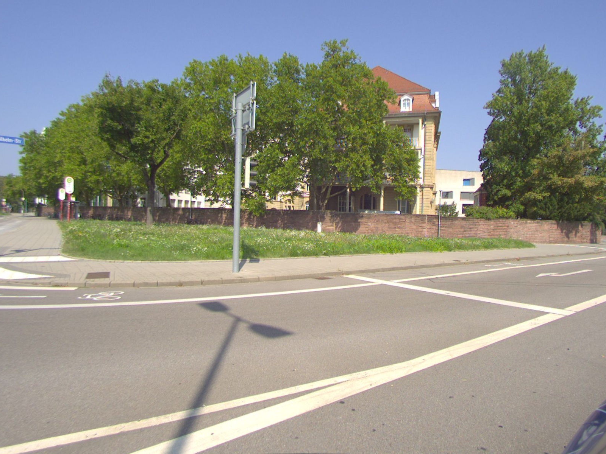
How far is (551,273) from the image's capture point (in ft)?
42.8

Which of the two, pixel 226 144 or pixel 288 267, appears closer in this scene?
pixel 288 267

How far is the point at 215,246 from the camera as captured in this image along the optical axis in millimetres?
14449

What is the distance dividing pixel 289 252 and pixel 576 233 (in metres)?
38.4

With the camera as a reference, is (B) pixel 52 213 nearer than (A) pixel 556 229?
No

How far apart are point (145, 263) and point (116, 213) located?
48954mm

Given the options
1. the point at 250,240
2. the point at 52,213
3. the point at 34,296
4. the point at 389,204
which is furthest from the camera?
the point at 52,213

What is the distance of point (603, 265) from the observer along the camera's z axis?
16.4m

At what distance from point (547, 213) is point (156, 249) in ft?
128

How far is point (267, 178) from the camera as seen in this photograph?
3748cm

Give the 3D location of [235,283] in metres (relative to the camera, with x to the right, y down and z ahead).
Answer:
(-1.66, 1.35, 9.38)

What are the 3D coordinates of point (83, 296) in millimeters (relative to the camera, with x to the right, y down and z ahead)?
(-4308, 1303, 7428)

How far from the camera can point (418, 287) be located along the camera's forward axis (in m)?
9.43

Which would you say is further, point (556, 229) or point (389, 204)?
point (389, 204)

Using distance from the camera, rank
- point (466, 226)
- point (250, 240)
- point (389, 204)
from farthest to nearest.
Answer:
point (389, 204) > point (466, 226) > point (250, 240)

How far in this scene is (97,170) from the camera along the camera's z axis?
154 ft

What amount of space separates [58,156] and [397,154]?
44.8 m

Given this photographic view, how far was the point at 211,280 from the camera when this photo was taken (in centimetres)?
945

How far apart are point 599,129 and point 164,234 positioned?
143 ft

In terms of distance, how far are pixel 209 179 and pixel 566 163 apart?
3905 centimetres

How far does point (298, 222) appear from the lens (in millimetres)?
40827

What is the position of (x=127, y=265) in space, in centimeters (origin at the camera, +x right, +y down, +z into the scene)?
(-495, 105, 1065)

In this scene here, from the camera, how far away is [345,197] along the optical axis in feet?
163
